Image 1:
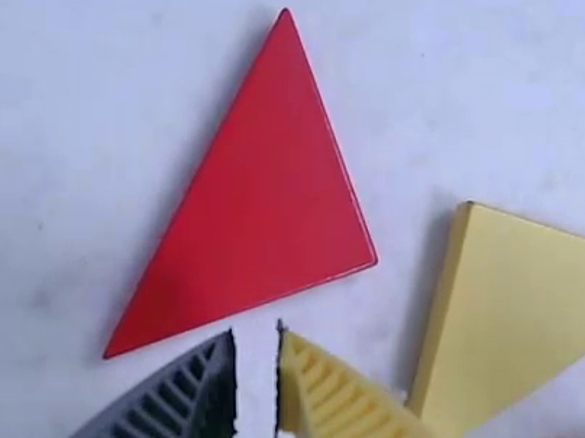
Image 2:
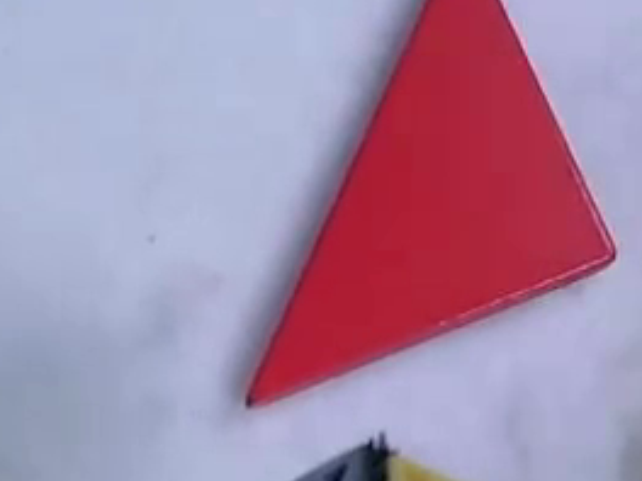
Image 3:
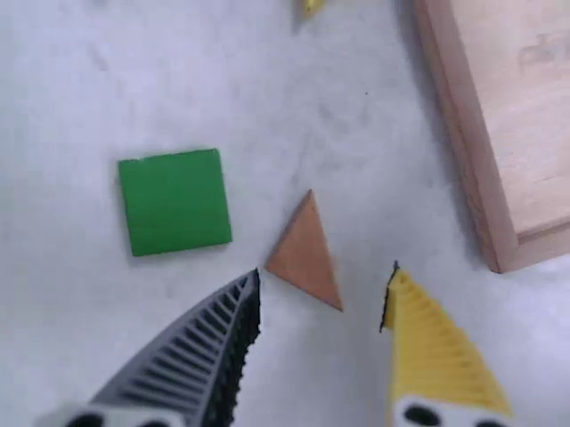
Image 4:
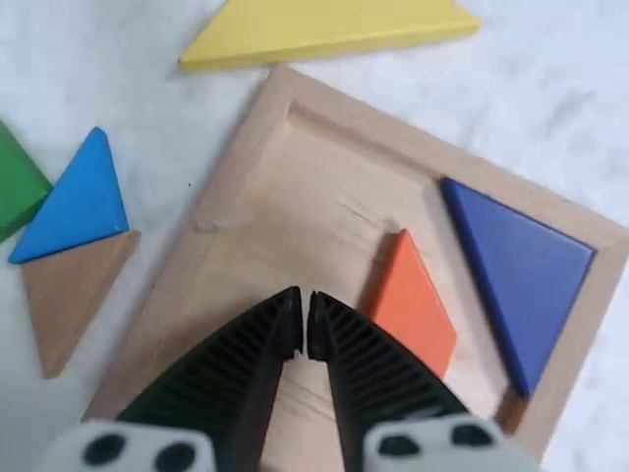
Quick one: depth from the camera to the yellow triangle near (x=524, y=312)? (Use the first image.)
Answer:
15.9 centimetres
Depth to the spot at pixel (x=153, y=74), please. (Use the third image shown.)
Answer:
14.5 centimetres
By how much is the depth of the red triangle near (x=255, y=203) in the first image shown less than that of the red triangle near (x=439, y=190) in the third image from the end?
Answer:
3.2 centimetres
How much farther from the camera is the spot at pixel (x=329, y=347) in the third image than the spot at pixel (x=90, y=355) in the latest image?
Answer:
2.4 centimetres
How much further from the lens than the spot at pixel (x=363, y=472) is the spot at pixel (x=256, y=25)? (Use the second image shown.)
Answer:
7.7 centimetres
